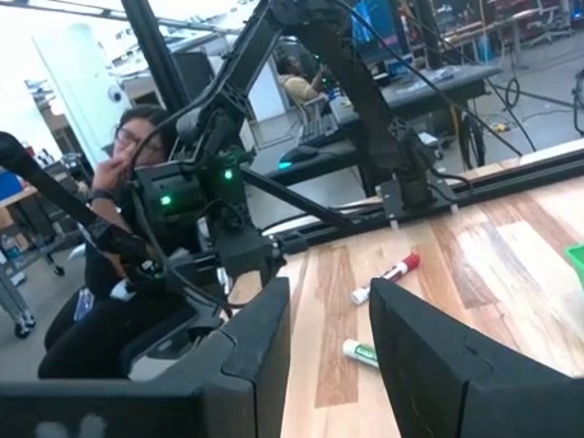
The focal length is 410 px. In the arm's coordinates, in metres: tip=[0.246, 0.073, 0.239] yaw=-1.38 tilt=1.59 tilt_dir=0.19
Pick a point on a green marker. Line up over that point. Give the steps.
Green marker: at (360, 352)
Spot straight below the gripper: below the picture
Offset right in the picture ≈ -0.003 m
Offset up in the picture ≈ 0.285 m
Picture right, in the arm's axes = (cos(yaw), sin(yaw)) = (cos(-1.38), sin(-1.38)) = (0.190, -0.982)
Picture up, in the arm's axes = (-sin(yaw), cos(yaw)) = (0.982, 0.190)
Move = offset right * picture right + offset up * picture up = -0.003 * (0.190, -0.982) + 0.285 * (0.982, 0.190) = (0.279, 0.057) m
Target = tip + move = (0.246, 0.073) + (0.279, 0.057) = (0.525, 0.130) m
Length of the move = sqrt(0.279^2 + 0.057^2) = 0.285 m
Lined up already (within 0.02 m)? 0.285 >= 0.02, so no
